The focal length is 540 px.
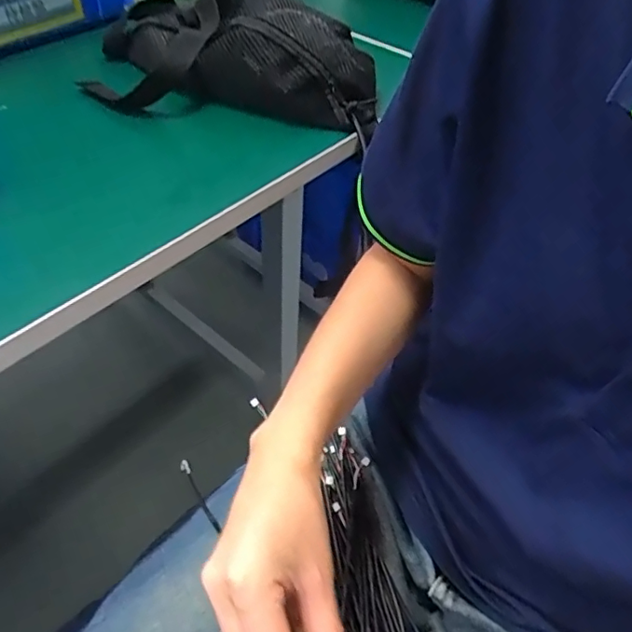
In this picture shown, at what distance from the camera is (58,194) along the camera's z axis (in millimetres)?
528

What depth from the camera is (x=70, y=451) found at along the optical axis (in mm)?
997

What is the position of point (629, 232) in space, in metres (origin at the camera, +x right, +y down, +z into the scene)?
(0.138, -0.037, 0.239)

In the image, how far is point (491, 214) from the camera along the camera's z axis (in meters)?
0.284

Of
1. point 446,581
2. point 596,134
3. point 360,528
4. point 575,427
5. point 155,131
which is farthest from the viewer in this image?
point 155,131

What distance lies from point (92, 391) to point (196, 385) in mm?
211

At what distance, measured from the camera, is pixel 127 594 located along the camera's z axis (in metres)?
0.443

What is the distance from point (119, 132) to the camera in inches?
20.13

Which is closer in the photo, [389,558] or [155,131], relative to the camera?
[389,558]

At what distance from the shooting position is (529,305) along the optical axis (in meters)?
0.290

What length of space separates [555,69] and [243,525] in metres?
0.257

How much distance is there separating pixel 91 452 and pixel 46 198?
640 mm

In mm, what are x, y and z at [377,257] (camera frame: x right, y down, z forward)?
(47, -44, 410)

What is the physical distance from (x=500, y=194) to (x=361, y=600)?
12.14 inches

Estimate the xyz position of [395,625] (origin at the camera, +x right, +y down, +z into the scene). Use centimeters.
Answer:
(5.9, 23.0, 39.9)

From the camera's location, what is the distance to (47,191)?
526 millimetres

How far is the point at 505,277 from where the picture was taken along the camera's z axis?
291mm

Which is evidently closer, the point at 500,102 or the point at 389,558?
the point at 500,102

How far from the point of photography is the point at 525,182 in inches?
10.38

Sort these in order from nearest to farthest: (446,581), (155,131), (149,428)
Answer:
(446,581)
(155,131)
(149,428)

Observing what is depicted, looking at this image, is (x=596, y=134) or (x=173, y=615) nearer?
(x=596, y=134)

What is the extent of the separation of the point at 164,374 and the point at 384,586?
2.579 feet

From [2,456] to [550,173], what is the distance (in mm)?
973
